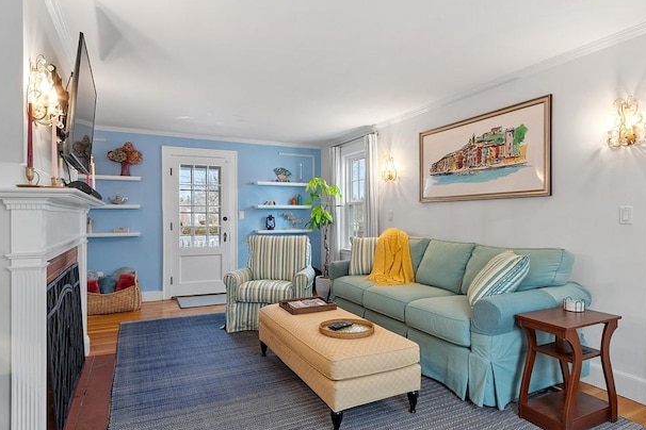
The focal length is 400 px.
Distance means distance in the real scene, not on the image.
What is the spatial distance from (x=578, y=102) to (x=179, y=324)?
4.10m

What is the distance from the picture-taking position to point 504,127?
3387mm

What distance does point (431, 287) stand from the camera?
348 centimetres

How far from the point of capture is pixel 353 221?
19.0 feet

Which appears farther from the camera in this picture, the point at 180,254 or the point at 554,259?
the point at 180,254

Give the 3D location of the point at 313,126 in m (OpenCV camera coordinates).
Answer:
(-0.12, -1.15, 5.17)

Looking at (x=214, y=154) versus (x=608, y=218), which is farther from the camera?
(x=214, y=154)

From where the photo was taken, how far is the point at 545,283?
2.75 meters

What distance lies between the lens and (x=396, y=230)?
4021 mm

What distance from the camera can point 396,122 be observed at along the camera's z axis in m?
4.78

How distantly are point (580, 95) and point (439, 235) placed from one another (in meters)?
1.80

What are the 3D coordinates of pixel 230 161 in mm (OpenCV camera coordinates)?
(-1375, -802, 5950)

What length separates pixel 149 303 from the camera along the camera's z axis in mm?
5235

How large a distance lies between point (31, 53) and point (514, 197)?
10.9 ft

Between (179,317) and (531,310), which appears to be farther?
(179,317)

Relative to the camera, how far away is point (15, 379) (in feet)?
5.27

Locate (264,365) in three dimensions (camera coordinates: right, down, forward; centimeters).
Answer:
(-45, 115, 305)

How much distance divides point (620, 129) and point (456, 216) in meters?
1.60

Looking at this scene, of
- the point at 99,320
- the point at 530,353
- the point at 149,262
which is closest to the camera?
the point at 530,353

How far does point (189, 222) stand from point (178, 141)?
1164 mm

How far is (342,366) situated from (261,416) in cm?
62

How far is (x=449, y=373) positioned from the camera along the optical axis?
2603 mm

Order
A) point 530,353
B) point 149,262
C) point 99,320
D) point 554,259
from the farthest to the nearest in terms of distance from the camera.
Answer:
point 149,262 > point 99,320 > point 554,259 > point 530,353
